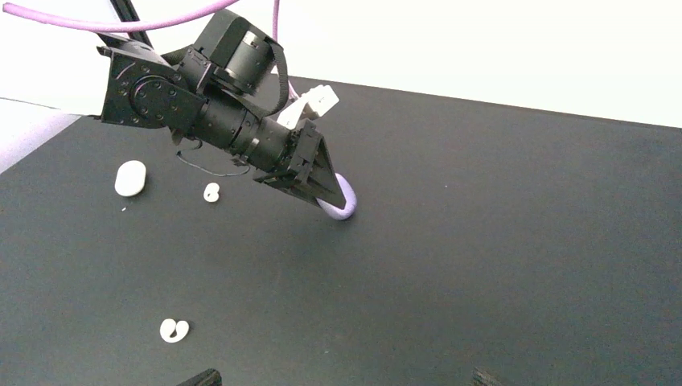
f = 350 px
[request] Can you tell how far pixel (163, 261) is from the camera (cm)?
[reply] Around 43.6 cm
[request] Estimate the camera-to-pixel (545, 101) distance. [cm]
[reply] Around 60.3 cm
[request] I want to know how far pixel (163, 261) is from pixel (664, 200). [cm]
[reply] Around 64.4 cm
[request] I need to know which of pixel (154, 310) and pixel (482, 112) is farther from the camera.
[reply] Pixel (482, 112)
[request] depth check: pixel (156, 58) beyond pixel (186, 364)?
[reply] No
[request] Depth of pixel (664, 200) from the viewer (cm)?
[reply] Around 44.3 cm
